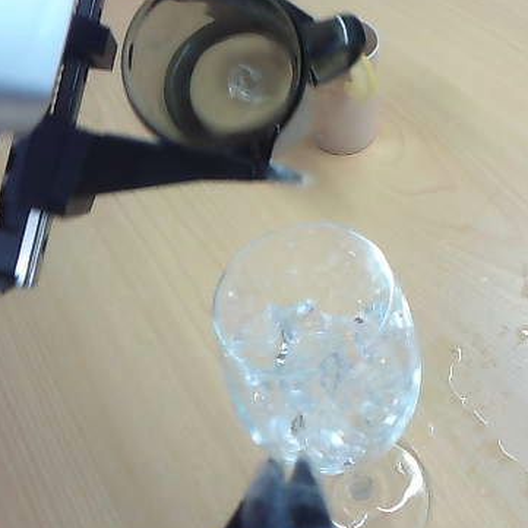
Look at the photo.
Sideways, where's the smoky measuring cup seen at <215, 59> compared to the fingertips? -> left 4.0 cm
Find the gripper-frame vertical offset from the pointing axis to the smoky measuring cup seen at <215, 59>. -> up 0.9 cm
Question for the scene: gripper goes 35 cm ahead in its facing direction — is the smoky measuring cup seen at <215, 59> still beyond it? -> no
